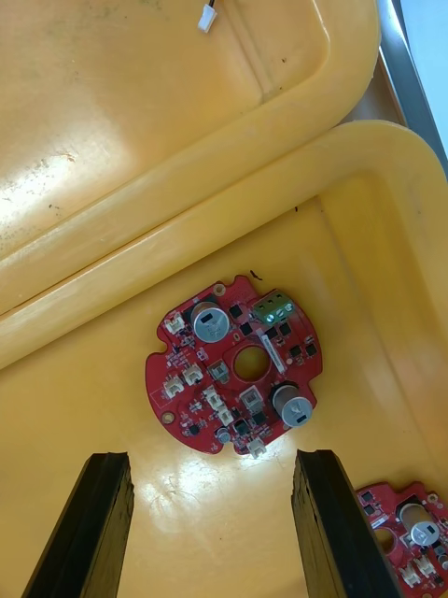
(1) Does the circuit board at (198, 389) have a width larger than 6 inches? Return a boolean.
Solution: False
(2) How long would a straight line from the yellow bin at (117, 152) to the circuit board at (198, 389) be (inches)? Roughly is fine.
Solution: 5 inches
